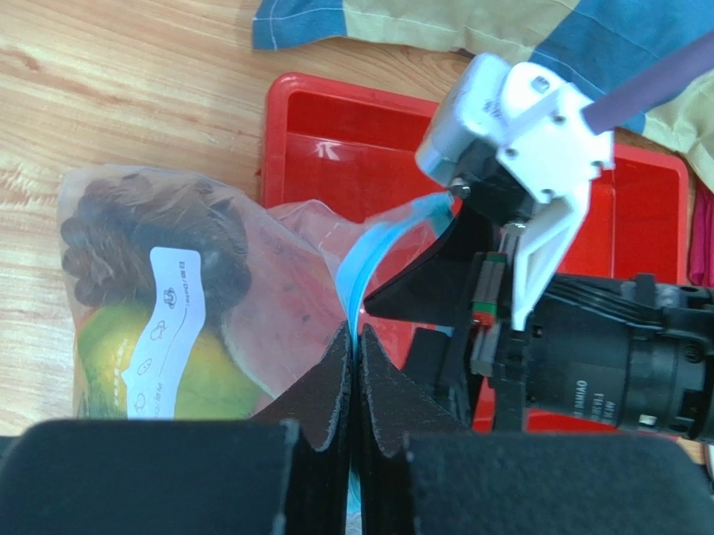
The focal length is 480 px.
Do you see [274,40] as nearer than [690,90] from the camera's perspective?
Yes

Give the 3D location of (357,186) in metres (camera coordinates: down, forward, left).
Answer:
(-0.072, 0.430, 0.000)

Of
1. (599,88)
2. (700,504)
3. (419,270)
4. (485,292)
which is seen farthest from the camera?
(599,88)

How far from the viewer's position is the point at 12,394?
32.9 cm

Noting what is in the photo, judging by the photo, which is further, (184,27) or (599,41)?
(599,41)

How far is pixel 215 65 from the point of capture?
0.386 metres

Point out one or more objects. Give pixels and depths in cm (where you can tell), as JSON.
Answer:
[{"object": "red tray", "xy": [346, 134], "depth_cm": 40.9}, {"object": "worktop", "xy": [11, 134], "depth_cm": 33.2}, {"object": "zip-top bag", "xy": [134, 279]}]

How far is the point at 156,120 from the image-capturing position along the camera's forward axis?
0.369m

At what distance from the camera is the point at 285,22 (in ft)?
1.186

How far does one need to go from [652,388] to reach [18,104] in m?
0.408

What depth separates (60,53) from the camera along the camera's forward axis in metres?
0.345

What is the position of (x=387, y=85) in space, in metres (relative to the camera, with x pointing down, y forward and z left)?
(-0.168, 0.446, -0.028)

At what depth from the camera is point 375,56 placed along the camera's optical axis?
44.2 cm

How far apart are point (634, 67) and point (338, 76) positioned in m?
0.275

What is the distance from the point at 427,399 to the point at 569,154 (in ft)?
0.283

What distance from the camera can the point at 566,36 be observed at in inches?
16.80

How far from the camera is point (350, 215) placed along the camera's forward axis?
428mm

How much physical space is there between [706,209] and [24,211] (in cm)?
71.5
